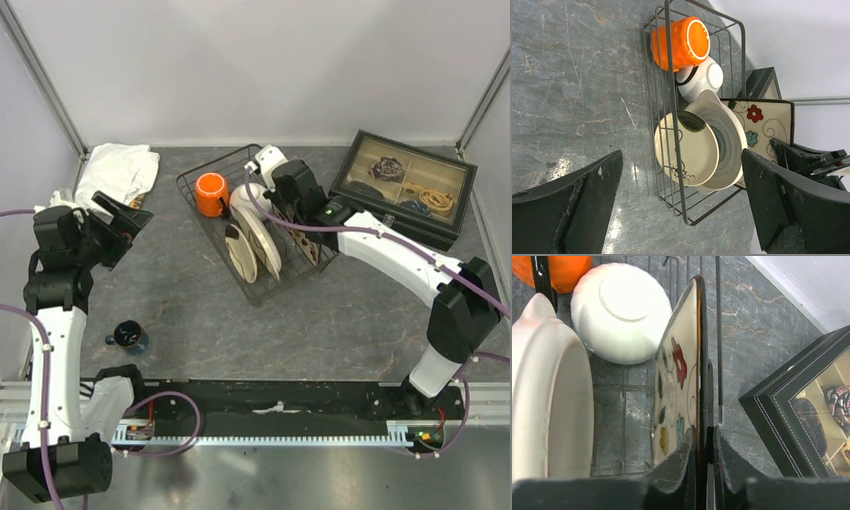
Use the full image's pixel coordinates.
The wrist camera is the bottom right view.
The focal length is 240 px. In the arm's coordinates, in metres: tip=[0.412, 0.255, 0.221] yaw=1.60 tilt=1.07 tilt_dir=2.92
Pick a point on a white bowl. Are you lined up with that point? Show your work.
White bowl: pixel (624, 309)
Where the gripper would land if lowered straight down: (645, 436)
Offset right in the image ~ -0.042 m
Offset up in the image ~ 0.127 m
Image right, in the arm's axes = (cos(yaw), sin(yaw)) = (cos(1.60), sin(1.60)) = (-0.029, 1.000)
Image up, in the arm's axes = (-sin(yaw), cos(yaw)) = (-1.000, -0.029)
Move = offset right * image right + offset up * image up = -0.042 * (-0.029, 1.000) + 0.127 * (-1.000, -0.029) = (-0.126, -0.046) m
New position = tip + move = (0.412, 0.255) + (-0.126, -0.046) = (0.286, 0.209) m
Distance to move = sqrt((-0.126)**2 + (-0.046)**2) = 0.134 m
Lined up (within 0.02 m)? 0.134 >= 0.02, so no
